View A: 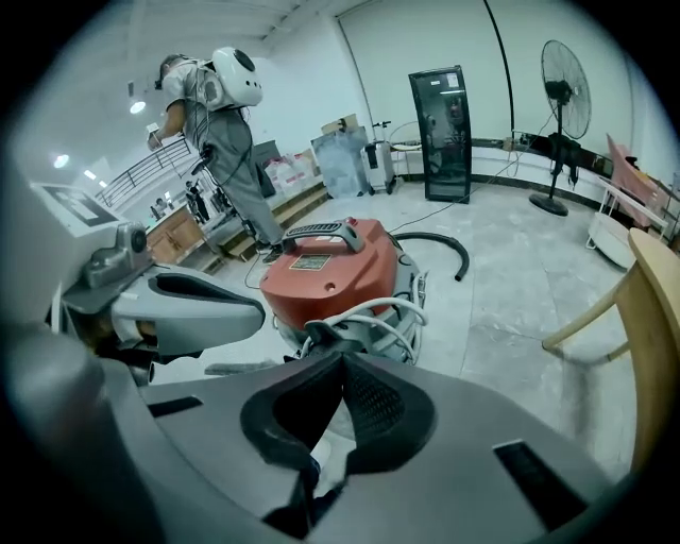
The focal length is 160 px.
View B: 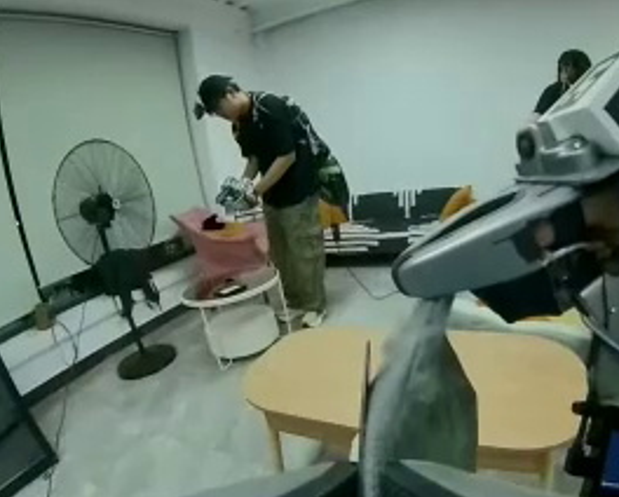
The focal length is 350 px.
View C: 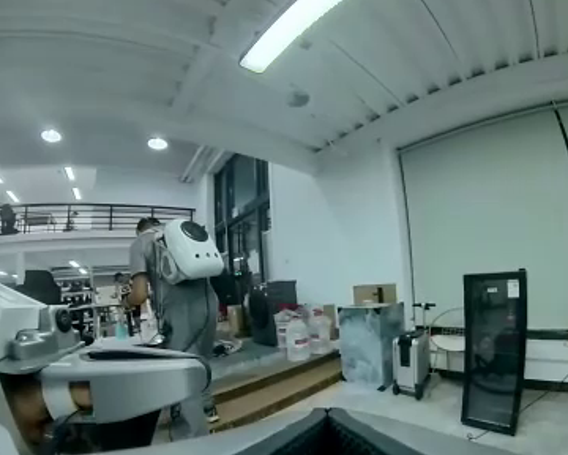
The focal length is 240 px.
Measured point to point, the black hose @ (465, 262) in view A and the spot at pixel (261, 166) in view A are 9.4 feet apart.
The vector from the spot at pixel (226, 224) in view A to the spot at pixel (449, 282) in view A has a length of 8.9 feet.
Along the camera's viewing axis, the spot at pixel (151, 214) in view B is 7.5 feet out.
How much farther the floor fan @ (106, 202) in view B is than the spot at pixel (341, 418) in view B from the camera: 4.2 feet.
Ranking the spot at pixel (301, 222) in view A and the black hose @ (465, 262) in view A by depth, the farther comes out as the spot at pixel (301, 222) in view A.
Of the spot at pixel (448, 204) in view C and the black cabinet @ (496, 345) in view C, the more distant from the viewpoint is the spot at pixel (448, 204) in view C.
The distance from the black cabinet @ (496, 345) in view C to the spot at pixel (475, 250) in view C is 4.0 feet.
